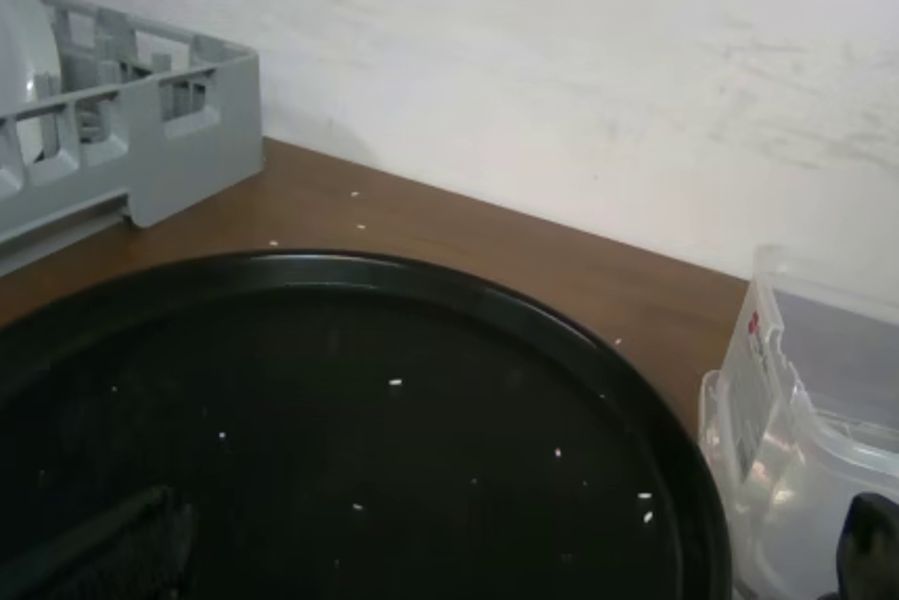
1. Does the round black tray located at (431, 467) lie left or right of the jaws?
left
